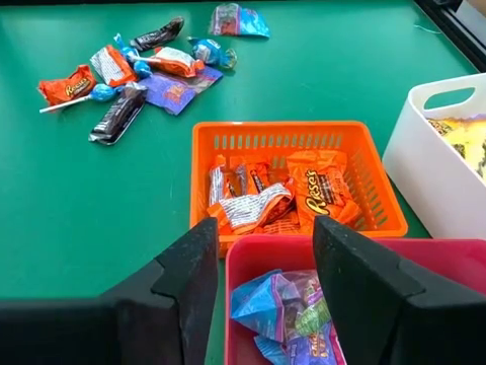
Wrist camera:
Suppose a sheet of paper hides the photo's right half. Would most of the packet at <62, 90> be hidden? No
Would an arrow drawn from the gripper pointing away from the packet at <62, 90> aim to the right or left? Right
